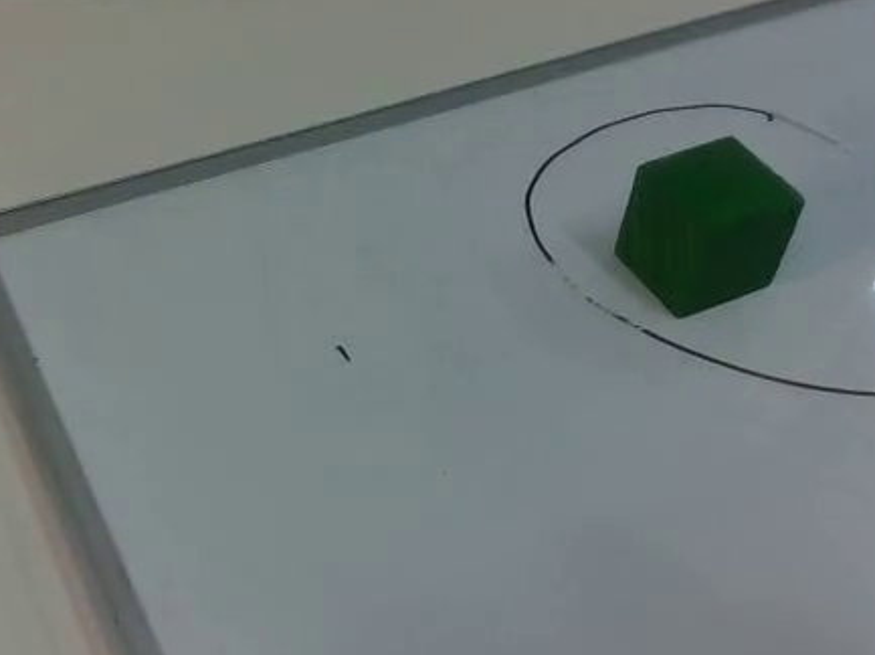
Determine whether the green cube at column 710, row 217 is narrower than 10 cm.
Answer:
yes
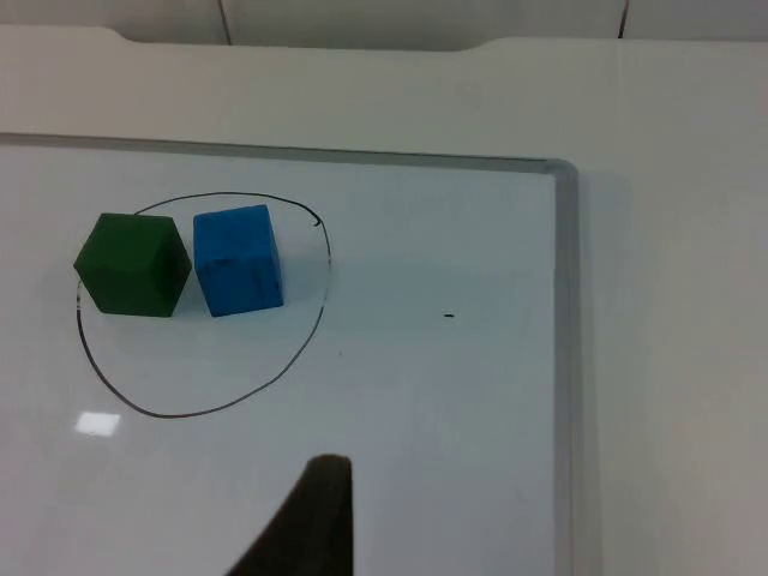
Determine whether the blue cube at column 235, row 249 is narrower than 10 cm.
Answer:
yes
